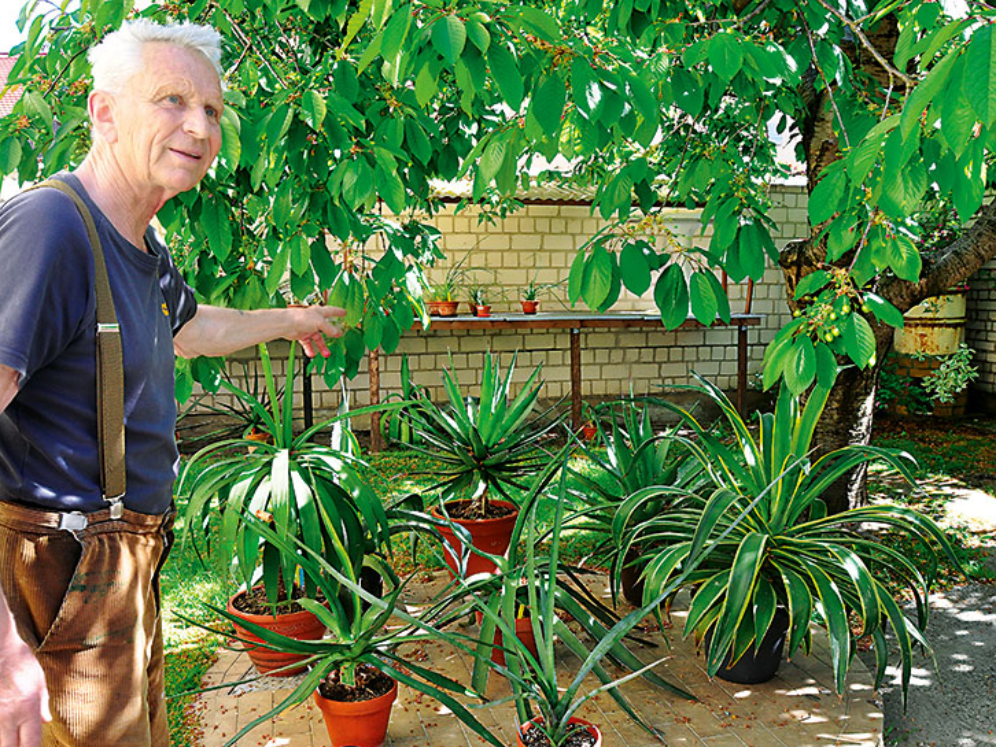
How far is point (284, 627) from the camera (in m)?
2.78
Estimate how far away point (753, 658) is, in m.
2.72
